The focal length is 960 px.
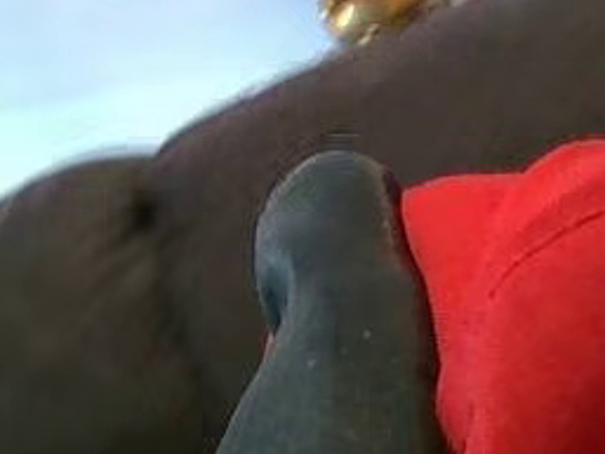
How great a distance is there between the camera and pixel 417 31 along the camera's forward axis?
54.5cm

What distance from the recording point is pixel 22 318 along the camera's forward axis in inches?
23.31

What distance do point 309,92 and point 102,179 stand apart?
0.15 m

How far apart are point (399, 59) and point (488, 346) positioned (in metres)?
0.49

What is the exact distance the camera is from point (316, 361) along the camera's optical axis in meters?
0.06

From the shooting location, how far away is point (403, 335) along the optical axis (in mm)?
64

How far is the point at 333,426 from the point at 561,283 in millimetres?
16

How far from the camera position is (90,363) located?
0.59 meters

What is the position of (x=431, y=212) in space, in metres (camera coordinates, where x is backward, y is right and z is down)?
(-0.085, 0.012, -0.001)

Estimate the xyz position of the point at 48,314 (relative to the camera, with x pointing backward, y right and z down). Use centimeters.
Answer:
(-59.2, -15.4, 5.2)

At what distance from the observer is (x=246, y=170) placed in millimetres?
558

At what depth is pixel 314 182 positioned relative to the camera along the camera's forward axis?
3.63 inches

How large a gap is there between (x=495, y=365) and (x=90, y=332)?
0.55 meters

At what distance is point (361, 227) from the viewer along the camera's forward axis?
81mm

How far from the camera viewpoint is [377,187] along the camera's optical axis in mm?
92

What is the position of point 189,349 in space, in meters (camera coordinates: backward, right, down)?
(-0.572, -0.066, 0.072)
